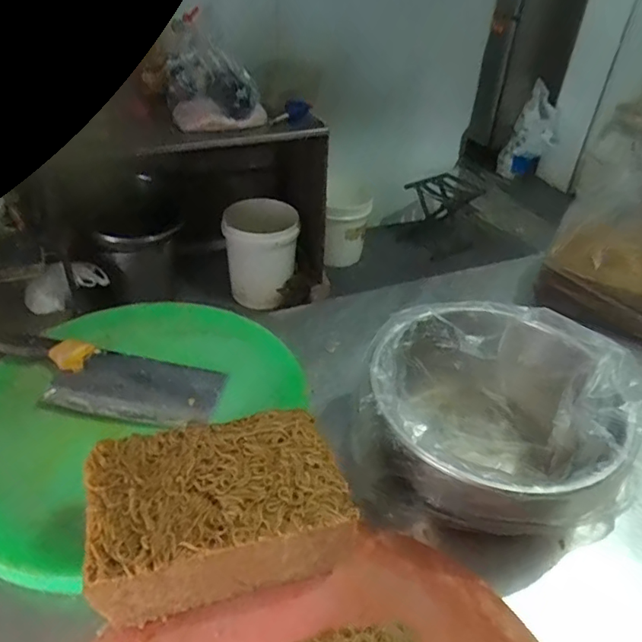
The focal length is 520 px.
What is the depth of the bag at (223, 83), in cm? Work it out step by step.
Edges: (166, 92), (258, 92)
Real span: about 28.9 cm
Apparent span = 258 - 166 = 92 px
Depth = focal length * real span / apparent span = 520 * 28.9 / 92 = 163.3 cm
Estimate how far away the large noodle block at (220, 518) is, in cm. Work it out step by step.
Edges: (84, 558), (358, 511)
Real span: about 25.9 cm
Apparent span = sqrt((358 - 84)^2 + (558 - 511)^2) = 278 px
Depth = focal length * real span / apparent span = 520 * 25.9 / 278 = 48.4 cm
